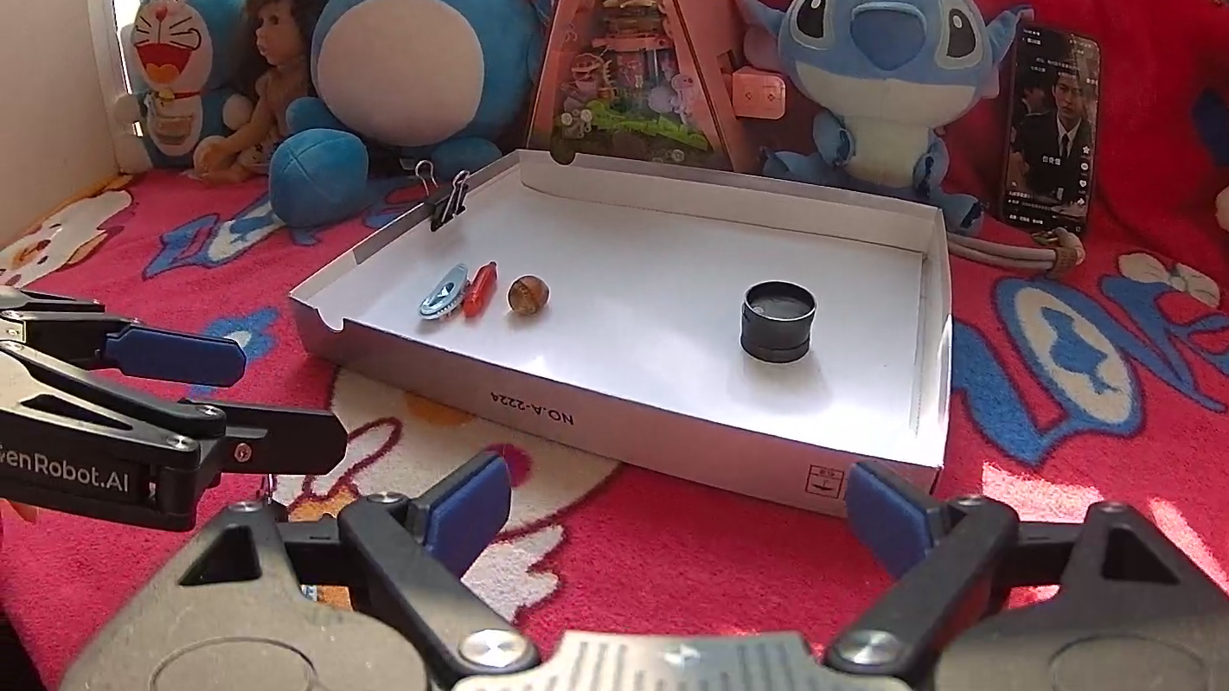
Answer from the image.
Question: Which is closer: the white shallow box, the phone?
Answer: white shallow box

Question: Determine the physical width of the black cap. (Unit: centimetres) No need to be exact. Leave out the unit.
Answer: 3

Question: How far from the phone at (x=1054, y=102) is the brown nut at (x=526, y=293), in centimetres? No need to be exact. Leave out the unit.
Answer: 41

